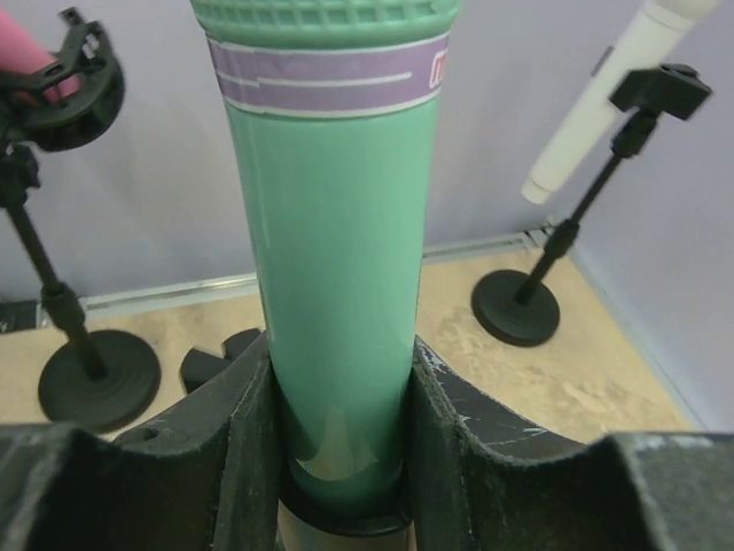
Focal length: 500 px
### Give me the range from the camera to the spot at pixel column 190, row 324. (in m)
About 0.537 m.

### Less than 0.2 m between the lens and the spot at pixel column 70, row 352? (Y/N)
N.

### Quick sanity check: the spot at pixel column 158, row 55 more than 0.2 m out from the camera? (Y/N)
Y.

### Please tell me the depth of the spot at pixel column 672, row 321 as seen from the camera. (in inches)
About 23.7 in.

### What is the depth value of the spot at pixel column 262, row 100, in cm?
About 7.0 cm.

